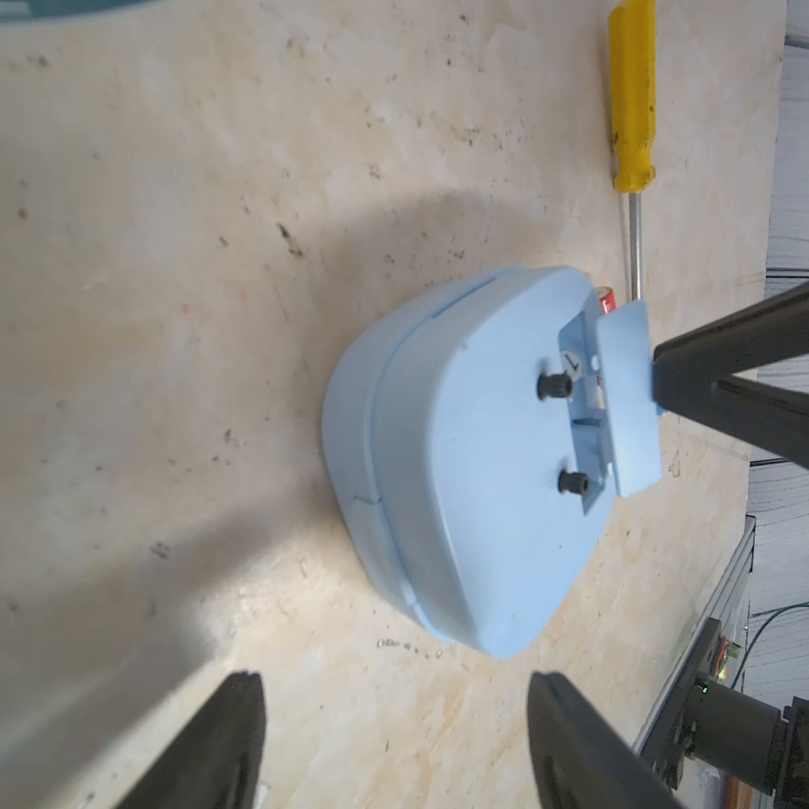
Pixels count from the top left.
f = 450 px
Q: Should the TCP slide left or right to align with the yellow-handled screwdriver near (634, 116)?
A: Right, I think.
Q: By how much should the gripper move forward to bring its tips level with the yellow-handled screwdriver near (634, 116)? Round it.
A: That'd be 7 in.
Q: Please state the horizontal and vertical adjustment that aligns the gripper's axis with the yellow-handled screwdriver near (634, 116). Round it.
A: Move 4 in to the right and 4 in up.
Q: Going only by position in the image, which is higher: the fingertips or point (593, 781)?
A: The fingertips are higher in the image.
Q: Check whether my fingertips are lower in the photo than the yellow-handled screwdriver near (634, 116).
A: Yes.
